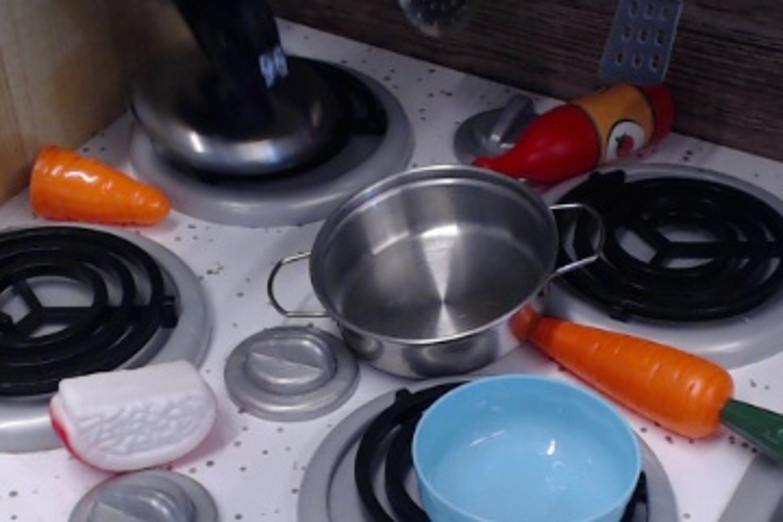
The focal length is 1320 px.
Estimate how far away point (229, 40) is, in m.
0.527
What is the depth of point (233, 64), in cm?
53.9
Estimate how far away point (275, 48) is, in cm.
51.1
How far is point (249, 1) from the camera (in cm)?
49.6
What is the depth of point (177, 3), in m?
0.548
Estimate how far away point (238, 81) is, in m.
0.553
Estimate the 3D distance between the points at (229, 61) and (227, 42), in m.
0.012
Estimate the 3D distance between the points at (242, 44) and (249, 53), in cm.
1.8
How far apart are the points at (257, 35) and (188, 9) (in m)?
0.064
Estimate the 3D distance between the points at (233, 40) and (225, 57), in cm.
0.9
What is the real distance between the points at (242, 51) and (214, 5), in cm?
3.2
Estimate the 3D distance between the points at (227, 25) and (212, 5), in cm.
0.9
